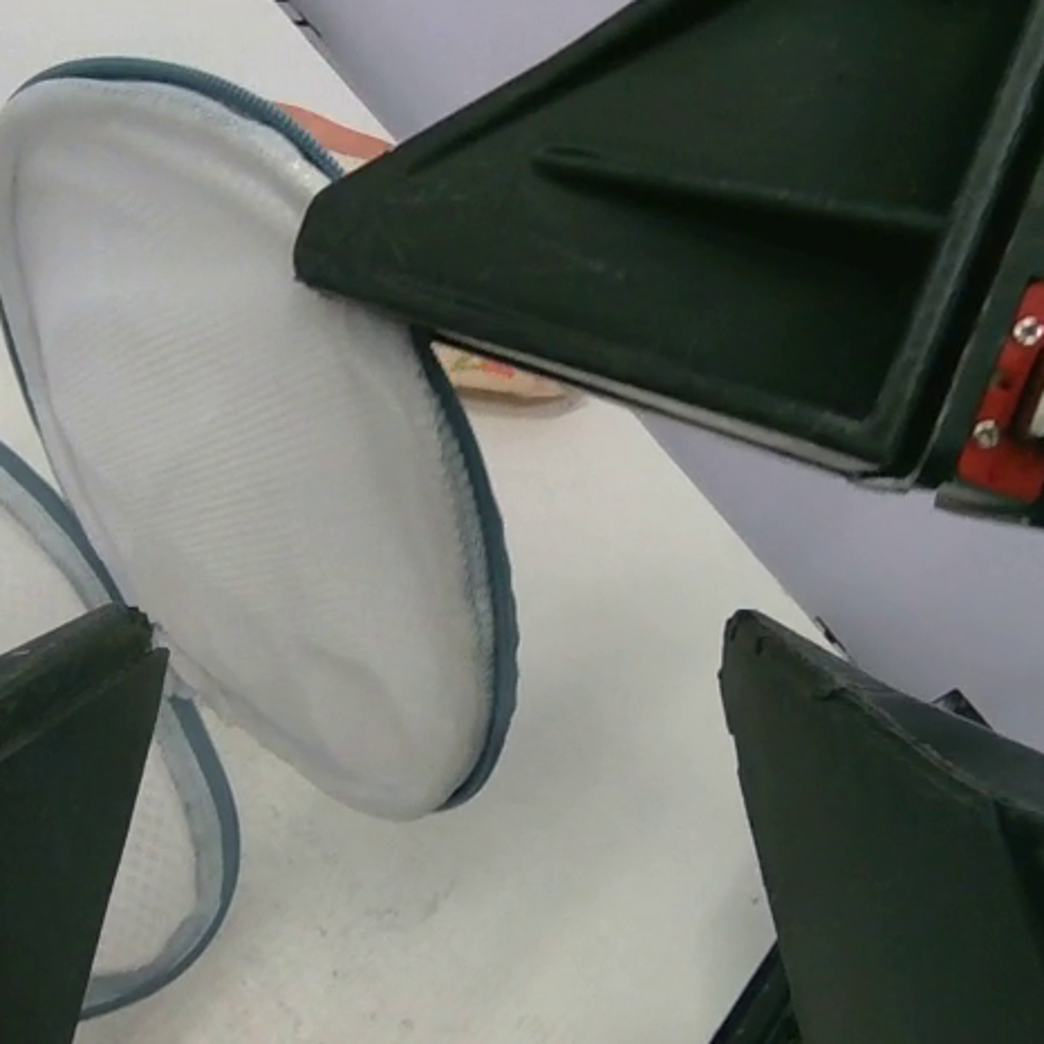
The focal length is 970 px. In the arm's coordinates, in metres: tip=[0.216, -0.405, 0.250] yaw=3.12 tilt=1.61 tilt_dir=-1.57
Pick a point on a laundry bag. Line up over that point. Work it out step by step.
Laundry bag: at (337, 597)
Going straight down, the gripper lands at: (434, 628)
Error right in the picture ~ -0.014 m
Error up in the picture ~ 0.004 m
Picture right, in the arm's axes = (cos(yaw), sin(yaw)) = (cos(3.12), sin(3.12)) = (-1.000, 0.022)
Picture up, in the arm's axes = (-sin(yaw), cos(yaw)) = (-0.022, -1.000)
Move = error right * picture right + error up * picture up = -0.014 * (-1.000, 0.022) + 0.004 * (-0.022, -1.000) = (0.014, -0.004) m
Target = tip + move = (0.216, -0.405) + (0.014, -0.004) = (0.230, -0.409) m
Distance to move = sqrt(0.014**2 + (-0.004)**2) = 0.015 m
Lined up before moving (within 0.02 m)? 0.015 < 0.02, so yes
